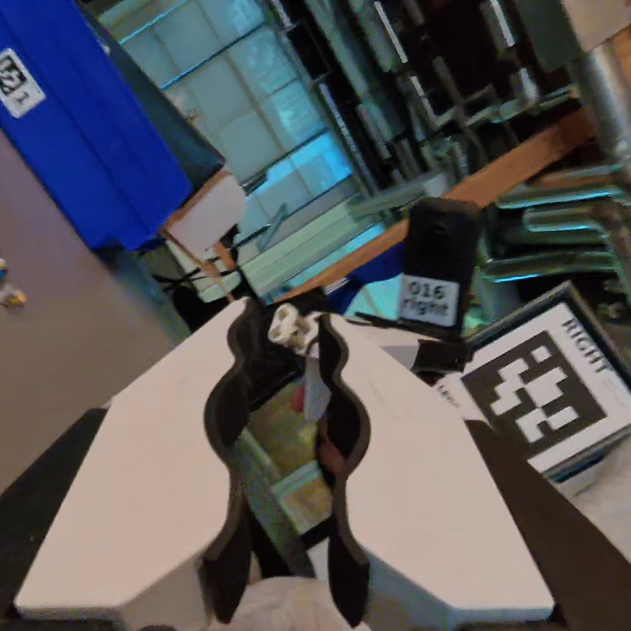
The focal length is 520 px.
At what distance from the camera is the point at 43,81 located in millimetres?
415

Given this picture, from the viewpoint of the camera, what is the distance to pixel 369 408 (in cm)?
9.6

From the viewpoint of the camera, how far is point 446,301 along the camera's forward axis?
1.138ft

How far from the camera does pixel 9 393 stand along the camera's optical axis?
0.20 metres

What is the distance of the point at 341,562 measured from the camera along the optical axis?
7.1cm

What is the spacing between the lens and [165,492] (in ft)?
0.25

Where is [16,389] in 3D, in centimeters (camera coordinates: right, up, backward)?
(-12.1, -3.1, -20.3)

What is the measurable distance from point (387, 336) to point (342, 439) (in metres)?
0.15

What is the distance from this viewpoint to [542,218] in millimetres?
3235

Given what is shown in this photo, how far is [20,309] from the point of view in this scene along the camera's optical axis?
25.2cm

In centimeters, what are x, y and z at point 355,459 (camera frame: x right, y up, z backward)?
(0.7, -2.7, -9.3)

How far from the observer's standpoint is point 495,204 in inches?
154.48

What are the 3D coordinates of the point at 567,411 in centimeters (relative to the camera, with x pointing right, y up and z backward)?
(36.4, -14.6, -76.0)
